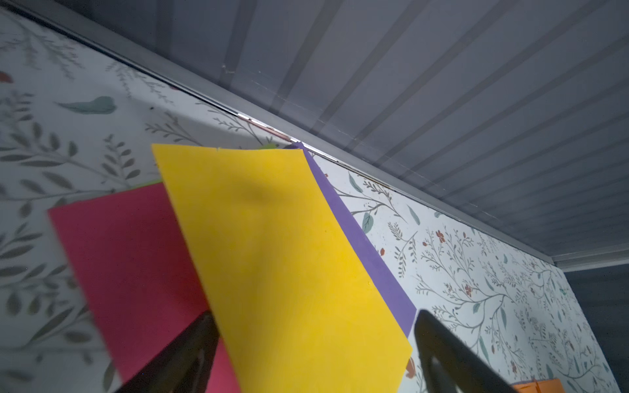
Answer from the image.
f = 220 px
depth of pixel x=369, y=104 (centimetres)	25.1
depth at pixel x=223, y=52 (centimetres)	20.6
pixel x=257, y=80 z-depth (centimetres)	22.9
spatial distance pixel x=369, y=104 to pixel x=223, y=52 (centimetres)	15.7
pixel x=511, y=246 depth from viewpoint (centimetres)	47.0
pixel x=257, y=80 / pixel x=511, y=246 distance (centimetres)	57.8
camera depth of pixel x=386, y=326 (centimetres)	20.1
